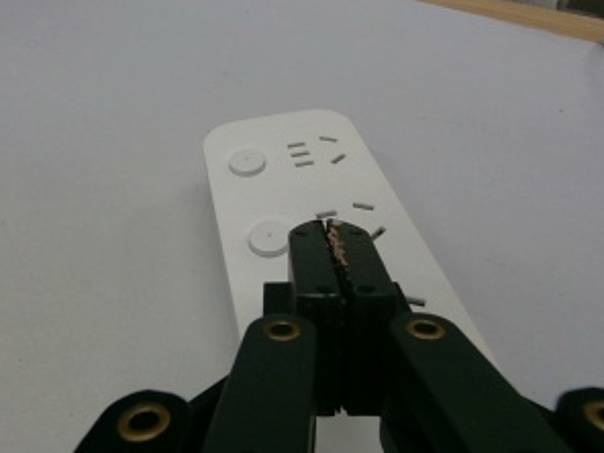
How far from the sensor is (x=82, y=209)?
0.204 metres

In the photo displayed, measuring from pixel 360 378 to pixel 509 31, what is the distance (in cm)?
33.6

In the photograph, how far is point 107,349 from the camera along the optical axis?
0.512 ft

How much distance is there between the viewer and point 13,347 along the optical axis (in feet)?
0.511

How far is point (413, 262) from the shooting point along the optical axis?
0.145 meters

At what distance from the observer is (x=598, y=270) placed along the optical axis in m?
0.183

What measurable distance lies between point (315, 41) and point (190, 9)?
11.9cm

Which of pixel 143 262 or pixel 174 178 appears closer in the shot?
pixel 143 262

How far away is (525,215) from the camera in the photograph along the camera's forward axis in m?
0.204

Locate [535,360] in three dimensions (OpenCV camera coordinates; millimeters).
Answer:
(81, 46, 156)

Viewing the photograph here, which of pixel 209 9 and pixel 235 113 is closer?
pixel 235 113

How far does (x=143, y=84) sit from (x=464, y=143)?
19.7 cm

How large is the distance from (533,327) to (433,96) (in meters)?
0.156

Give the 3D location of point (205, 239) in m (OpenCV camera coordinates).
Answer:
(-0.042, 0.006, 0.192)

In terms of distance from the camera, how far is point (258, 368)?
62 millimetres

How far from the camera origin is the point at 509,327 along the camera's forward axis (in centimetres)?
16.5

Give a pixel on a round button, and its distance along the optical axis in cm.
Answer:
(270, 235), 15.1 cm
